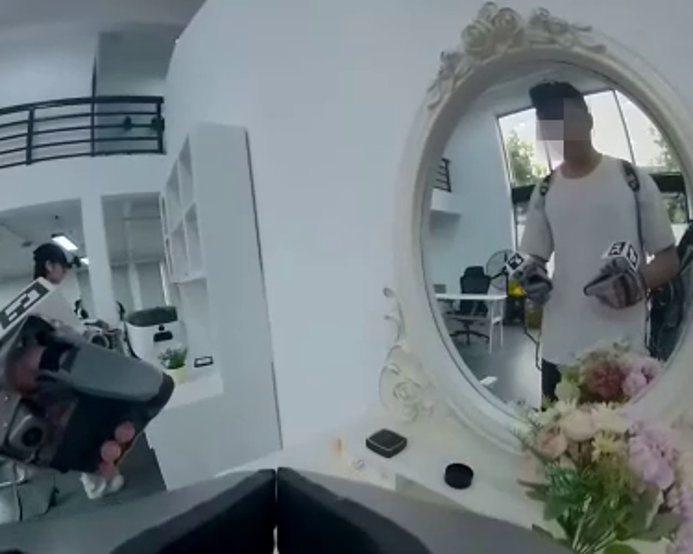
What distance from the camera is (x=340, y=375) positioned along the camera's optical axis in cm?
78.4

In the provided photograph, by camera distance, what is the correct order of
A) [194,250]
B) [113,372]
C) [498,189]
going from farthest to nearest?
[194,250] → [498,189] → [113,372]

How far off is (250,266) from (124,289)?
12.366ft

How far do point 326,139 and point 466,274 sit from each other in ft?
1.665

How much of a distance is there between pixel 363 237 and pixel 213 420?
917 millimetres

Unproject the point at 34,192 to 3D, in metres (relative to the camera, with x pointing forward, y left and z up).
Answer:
(1.708, 2.926, 1.059)

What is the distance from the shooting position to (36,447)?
92 mm

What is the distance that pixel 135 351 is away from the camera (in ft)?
5.786

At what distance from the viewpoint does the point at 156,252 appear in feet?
11.980

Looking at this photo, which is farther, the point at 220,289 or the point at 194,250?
the point at 194,250

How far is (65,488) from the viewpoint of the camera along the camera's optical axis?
910 millimetres

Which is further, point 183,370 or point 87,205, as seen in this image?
point 87,205

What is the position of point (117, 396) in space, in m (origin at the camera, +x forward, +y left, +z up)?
(0.116, 0.131, -0.065)

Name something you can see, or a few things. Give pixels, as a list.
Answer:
- oval mirror (573, 235)

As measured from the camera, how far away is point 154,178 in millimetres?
2546

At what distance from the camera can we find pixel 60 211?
209.1cm

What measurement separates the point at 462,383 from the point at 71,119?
4.079m

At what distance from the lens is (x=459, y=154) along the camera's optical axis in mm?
492
